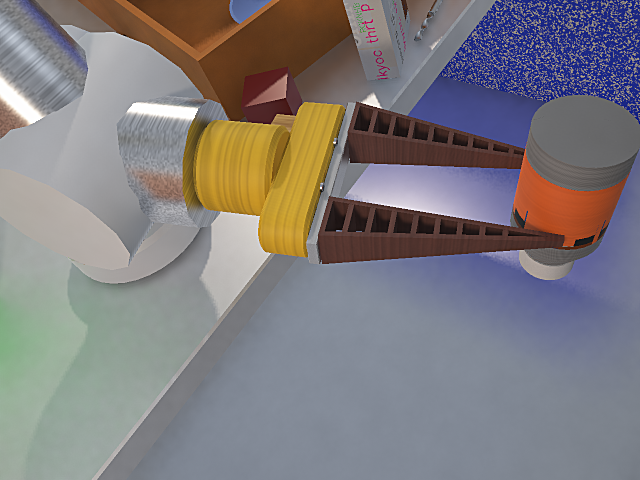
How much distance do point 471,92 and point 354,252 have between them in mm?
1239

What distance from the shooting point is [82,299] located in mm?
519

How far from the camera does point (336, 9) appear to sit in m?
0.591

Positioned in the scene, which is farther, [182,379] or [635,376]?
[635,376]

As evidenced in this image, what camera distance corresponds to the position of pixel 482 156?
0.352 metres

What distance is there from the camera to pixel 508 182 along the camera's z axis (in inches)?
51.06

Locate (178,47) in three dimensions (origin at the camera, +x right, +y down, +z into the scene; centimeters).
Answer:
(-12.1, -16.5, 55.4)

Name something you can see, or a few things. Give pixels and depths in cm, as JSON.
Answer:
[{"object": "bottle", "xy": [573, 178], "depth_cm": 28.5}]

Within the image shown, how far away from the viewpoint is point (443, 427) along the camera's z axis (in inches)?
41.46

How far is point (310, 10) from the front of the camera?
0.573m

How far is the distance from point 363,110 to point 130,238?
0.492 ft

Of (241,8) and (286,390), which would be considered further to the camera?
(286,390)

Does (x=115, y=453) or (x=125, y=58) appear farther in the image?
(x=115, y=453)

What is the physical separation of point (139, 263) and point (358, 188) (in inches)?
37.19

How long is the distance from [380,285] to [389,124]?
88.8 centimetres

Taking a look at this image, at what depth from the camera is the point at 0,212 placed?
1.244 feet

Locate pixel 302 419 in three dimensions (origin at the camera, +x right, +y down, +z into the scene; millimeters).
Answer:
(-31, 314, 1133)

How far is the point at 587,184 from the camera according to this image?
0.286 m
